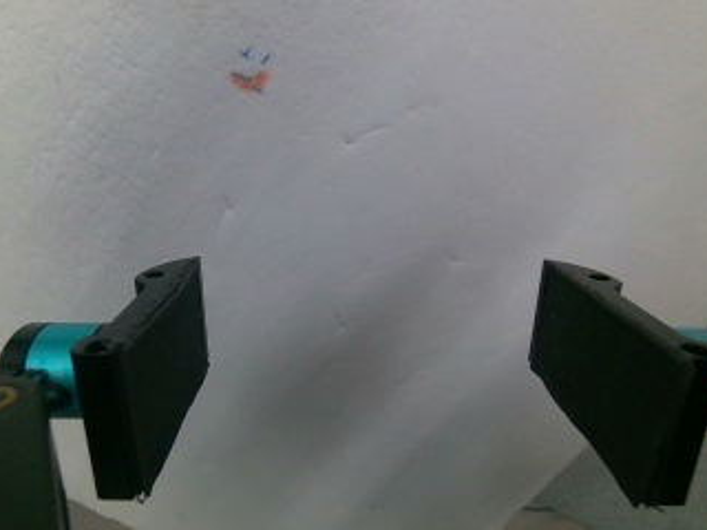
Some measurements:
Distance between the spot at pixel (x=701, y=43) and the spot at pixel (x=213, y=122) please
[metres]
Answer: ~0.13 m
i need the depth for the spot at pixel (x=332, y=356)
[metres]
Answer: ~0.14 m
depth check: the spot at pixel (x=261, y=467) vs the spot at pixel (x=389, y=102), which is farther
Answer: the spot at pixel (x=261, y=467)
